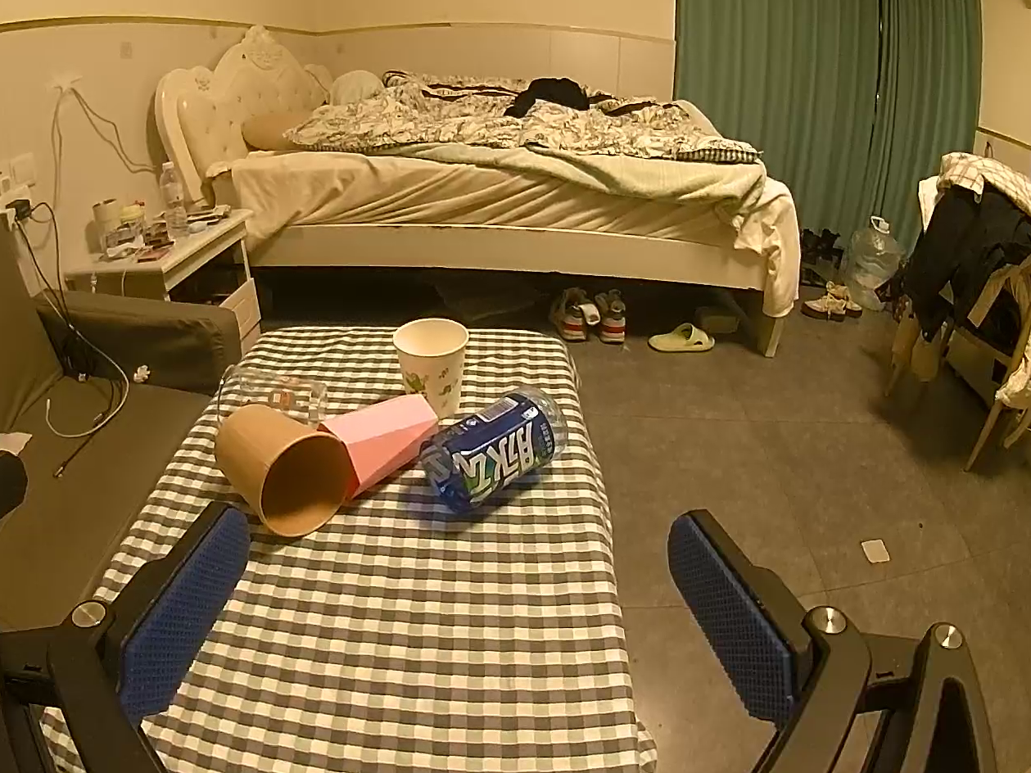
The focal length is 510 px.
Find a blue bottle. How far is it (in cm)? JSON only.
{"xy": [481, 454], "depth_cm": 36.5}
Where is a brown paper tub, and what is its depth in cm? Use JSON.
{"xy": [290, 472], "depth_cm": 40.5}
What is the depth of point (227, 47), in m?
1.64
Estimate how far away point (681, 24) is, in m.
2.24
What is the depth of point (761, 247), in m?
1.36
